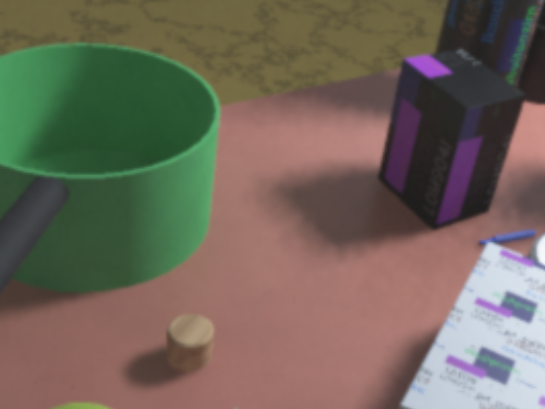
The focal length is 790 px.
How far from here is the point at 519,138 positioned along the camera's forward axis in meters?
0.753

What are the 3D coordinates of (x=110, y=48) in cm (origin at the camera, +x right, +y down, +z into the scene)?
(-12.0, -11.7, 61.1)

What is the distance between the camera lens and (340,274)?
57.4cm

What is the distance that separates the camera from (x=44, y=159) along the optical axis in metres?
0.645

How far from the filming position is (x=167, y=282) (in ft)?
1.814

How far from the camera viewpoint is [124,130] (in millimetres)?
653

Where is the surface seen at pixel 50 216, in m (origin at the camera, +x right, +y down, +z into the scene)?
(-0.121, 0.007, 0.456)

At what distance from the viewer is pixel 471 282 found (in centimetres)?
47.5

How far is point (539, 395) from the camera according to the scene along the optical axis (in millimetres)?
408

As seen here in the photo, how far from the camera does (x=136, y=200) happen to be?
503 millimetres

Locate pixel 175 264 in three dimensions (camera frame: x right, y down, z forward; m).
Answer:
(-0.066, 0.041, 0.563)

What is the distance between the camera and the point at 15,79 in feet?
1.957
